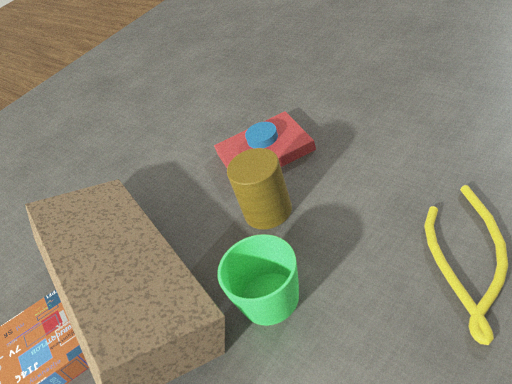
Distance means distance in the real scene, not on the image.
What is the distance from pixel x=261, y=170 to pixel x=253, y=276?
2.9 inches.
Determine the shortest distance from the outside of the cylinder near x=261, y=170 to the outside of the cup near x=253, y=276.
1.4 inches.
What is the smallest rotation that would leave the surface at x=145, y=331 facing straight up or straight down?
20 deg.
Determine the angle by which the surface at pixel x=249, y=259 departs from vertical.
8 deg.
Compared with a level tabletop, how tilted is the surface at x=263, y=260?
81 deg.
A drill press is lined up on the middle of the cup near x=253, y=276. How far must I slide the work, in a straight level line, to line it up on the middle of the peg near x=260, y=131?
6.2 inches.
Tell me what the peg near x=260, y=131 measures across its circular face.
1.1 inches.
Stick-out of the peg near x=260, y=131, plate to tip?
0.3 inches.
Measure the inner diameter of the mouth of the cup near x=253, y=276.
1.8 inches.
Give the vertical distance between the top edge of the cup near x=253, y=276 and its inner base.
1.3 inches.
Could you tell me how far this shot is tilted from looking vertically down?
47 deg.
